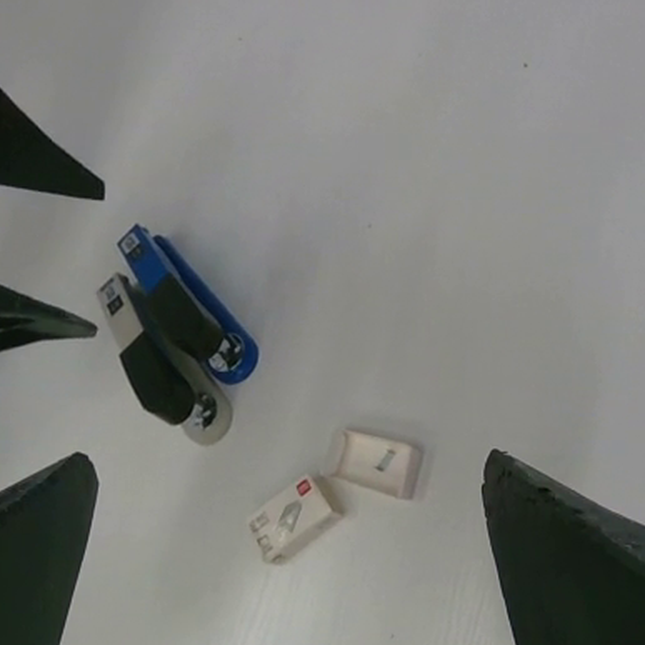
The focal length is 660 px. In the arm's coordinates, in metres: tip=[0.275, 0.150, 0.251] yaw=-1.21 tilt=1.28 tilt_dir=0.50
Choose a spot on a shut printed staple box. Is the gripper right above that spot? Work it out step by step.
Shut printed staple box: at (297, 519)
Spot straight below the gripper: (482, 565)
Offset right in the image: about -0.101 m
Offset up in the image: about 0.030 m
Image right, in the arm's axes = (cos(yaw), sin(yaw)) = (cos(-1.21), sin(-1.21)) = (0.353, -0.936)
Image up, in the arm's axes = (-sin(yaw), cos(yaw)) = (0.936, 0.353)
Move = offset right * image right + offset up * image up = -0.101 * (0.353, -0.936) + 0.030 * (0.936, 0.353) = (-0.008, 0.105) m
Goal = tip + move = (0.275, 0.150) + (-0.008, 0.105) = (0.267, 0.255) m
Length of the move = sqrt((-0.008)^2 + 0.105^2) = 0.105 m
Lined up (within 0.02 m)? 0.105 >= 0.02, so no
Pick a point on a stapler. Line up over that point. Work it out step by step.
Stapler: at (172, 332)
Spot straight below the gripper: (482, 565)
Offset right in the image: about -0.170 m
Offset up in the image: about 0.147 m
Image right, in the arm's axes = (cos(yaw), sin(yaw)) = (cos(-1.21), sin(-1.21)) = (0.353, -0.936)
Image up, in the arm's axes = (-sin(yaw), cos(yaw)) = (0.936, 0.353)
Move = offset right * image right + offset up * image up = -0.170 * (0.353, -0.936) + 0.147 * (0.936, 0.353) = (0.078, 0.211) m
Goal = tip + move = (0.275, 0.150) + (0.078, 0.211) = (0.353, 0.361) m
Length of the move = sqrt(0.078^2 + 0.211^2) = 0.225 m
Lined up before moving (within 0.02 m)? 0.225 >= 0.02, so no
